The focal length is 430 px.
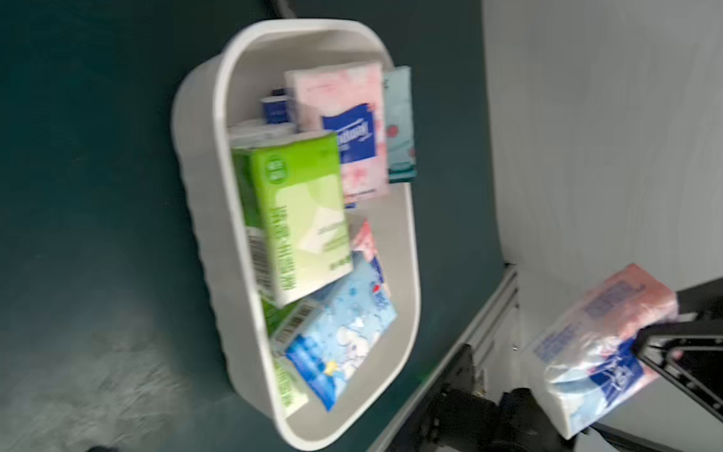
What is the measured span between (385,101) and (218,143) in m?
0.124

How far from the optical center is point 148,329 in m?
0.238

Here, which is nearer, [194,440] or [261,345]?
[261,345]

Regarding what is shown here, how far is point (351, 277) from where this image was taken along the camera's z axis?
247mm

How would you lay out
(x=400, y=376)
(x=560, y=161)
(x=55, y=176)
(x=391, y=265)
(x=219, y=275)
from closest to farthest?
(x=55, y=176), (x=219, y=275), (x=391, y=265), (x=400, y=376), (x=560, y=161)

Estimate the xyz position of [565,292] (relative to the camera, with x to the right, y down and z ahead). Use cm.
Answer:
(31.3, 9.8, 69.1)

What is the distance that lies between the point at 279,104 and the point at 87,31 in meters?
0.102

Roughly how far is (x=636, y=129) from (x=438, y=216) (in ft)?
0.917

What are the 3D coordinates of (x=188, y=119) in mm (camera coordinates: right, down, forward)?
(-91, -52, 221)

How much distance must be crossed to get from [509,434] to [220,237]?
40.4cm

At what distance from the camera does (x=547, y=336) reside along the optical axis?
24.0cm

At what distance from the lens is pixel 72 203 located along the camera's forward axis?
204mm

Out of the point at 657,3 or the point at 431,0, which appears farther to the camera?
the point at 657,3

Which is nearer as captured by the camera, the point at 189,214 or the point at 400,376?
the point at 189,214

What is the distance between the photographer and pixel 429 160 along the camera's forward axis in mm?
485

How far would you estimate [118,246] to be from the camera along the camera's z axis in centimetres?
22.2

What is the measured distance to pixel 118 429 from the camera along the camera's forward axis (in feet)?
0.745

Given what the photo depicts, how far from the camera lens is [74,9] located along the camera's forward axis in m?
0.200

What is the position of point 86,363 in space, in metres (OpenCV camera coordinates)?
(-0.143, 0.067, 0.212)

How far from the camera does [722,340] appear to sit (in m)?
0.226

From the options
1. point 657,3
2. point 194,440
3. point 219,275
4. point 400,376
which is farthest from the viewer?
point 657,3

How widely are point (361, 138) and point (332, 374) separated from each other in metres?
0.126

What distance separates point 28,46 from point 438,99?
39.2 centimetres
